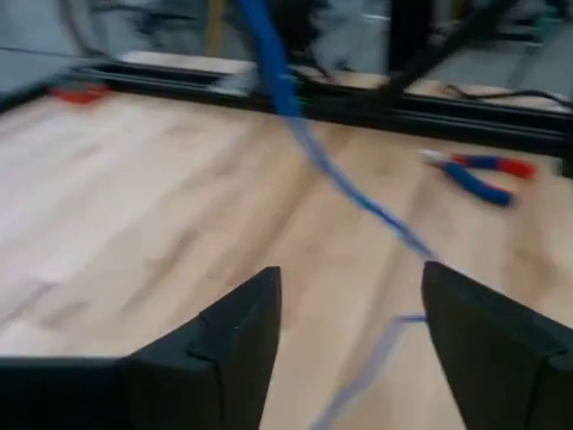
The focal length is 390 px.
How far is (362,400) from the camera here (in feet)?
0.669

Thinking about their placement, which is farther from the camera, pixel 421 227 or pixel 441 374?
pixel 421 227

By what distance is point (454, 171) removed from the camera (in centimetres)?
35.5

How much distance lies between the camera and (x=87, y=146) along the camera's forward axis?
1.542 feet

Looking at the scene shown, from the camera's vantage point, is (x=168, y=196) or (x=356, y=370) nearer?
(x=356, y=370)

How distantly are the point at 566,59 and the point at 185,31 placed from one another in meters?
2.850

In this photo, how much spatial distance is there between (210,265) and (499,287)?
20.7cm

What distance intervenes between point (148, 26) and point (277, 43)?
347.1cm

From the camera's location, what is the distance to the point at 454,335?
83 millimetres

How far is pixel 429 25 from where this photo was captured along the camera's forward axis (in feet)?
2.496

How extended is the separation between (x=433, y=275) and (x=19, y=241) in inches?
13.93

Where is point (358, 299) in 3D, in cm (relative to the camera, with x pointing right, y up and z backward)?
(4.9, -5.7, -25.7)

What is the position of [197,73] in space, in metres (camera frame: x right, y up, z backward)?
(-0.132, 0.211, -0.590)

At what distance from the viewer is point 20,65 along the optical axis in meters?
3.064

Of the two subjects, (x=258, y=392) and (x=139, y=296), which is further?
(x=139, y=296)

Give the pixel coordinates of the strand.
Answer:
(338,179)

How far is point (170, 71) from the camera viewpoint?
0.613m

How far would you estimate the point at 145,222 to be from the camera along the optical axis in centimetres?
34.4
